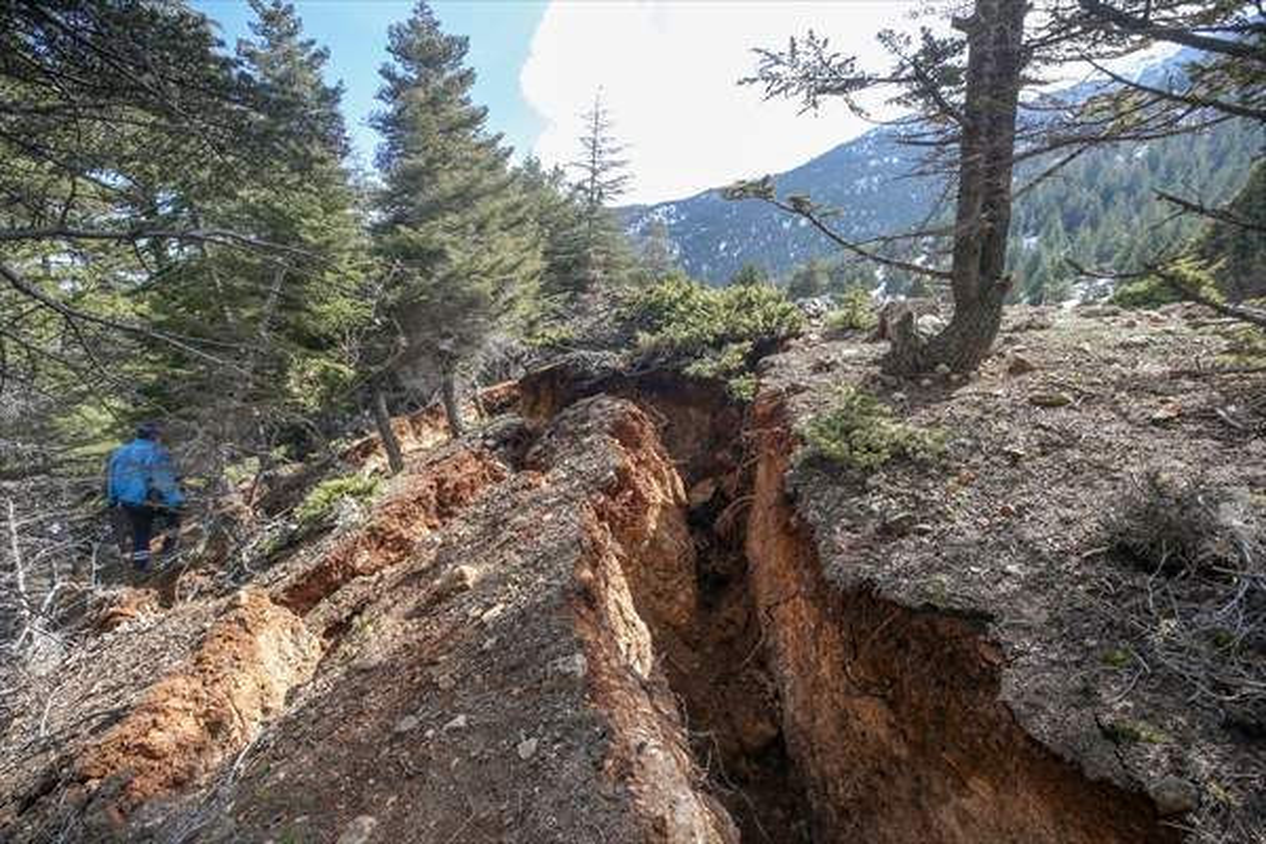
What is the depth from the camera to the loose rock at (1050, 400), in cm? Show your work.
Edges: (1028, 400), (1072, 399)
Real size across the line of sight ≈ 35.2 cm
Size in pixels = √((1072 − 1028)² + (400 − 399)²) = 44 px
Focal length ≈ 580 px
Distance from the camera = focal length × real size / size in pixels = 580 × 35.2 / 44 = 464.0 cm
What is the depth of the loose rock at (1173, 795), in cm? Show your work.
Edges: (1148, 794), (1199, 795)
Real size across the line of sight ≈ 18.7 cm
Size in pixels = √((1199 − 1148)² + (795 − 794)²) = 51 px
Distance from the camera = focal length × real size / size in pixels = 580 × 18.7 / 51 = 212.7 cm
